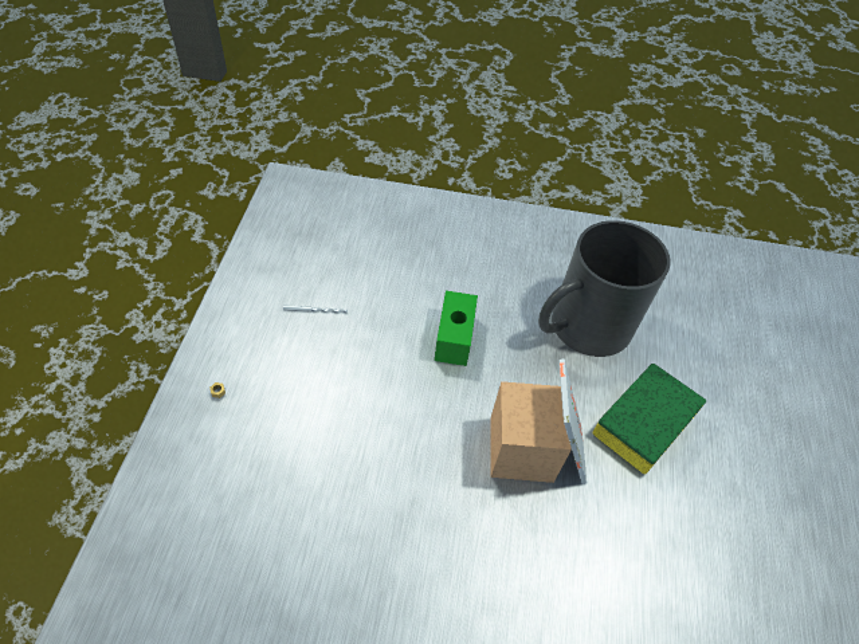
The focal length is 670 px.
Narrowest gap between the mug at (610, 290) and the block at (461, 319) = 6 cm
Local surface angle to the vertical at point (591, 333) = 0 degrees
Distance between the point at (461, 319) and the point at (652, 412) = 20 cm
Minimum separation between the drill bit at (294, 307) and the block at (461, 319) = 10 cm
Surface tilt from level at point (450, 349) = 89 degrees
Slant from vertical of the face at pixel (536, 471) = 0 degrees
